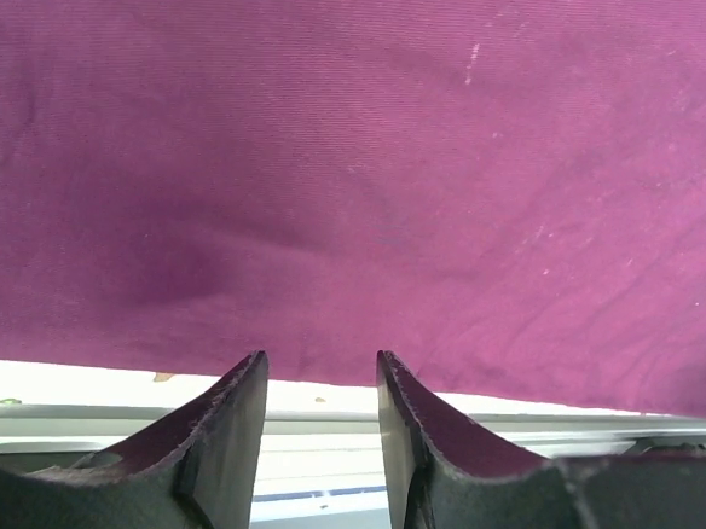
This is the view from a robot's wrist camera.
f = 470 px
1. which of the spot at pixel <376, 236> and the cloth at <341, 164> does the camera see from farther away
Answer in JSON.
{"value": "spot at pixel <376, 236>"}
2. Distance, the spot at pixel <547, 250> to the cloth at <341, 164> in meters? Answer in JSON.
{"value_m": 0.117}
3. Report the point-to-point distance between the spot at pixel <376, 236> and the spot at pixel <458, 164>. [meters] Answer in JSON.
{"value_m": 0.040}
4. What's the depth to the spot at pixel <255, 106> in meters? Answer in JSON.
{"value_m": 0.136}
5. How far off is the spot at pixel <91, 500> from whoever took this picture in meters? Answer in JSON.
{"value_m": 0.043}
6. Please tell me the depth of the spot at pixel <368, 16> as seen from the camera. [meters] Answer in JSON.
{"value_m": 0.130}
